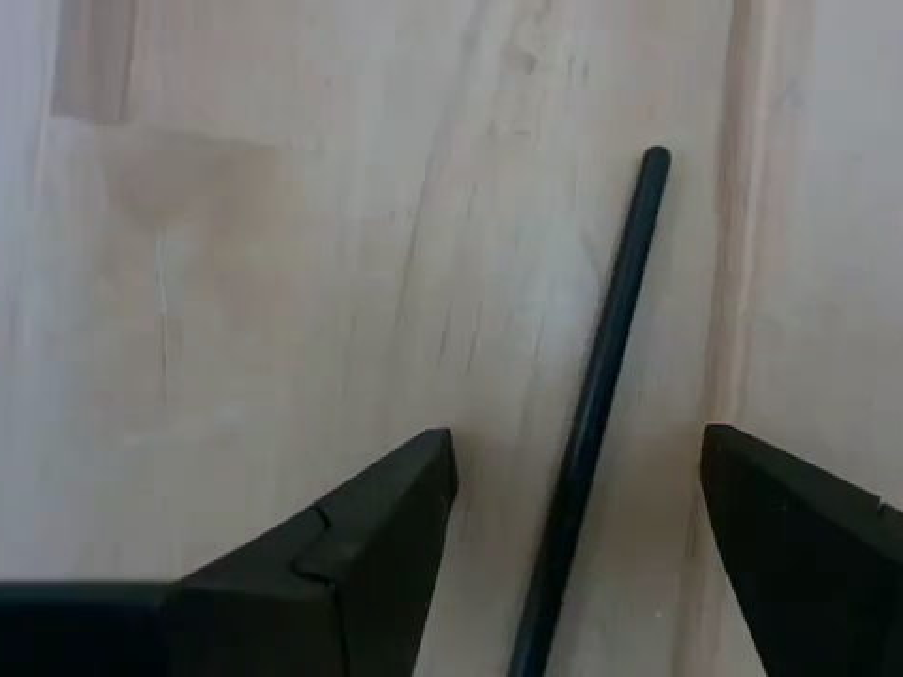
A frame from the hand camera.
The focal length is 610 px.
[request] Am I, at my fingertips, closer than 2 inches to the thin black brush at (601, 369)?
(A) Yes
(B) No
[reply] (A) Yes
